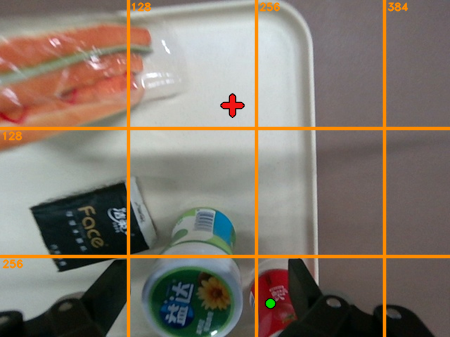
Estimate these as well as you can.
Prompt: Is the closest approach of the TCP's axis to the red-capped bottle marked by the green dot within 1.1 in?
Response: No

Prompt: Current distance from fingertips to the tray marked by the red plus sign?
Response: ~4.4 in

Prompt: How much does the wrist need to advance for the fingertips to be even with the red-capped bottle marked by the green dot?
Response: ~1.4 in

